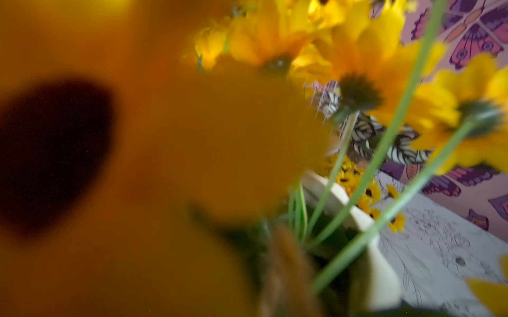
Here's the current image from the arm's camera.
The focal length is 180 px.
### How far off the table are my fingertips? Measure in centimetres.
25.1 cm

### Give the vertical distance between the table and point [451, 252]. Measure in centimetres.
0.0 cm

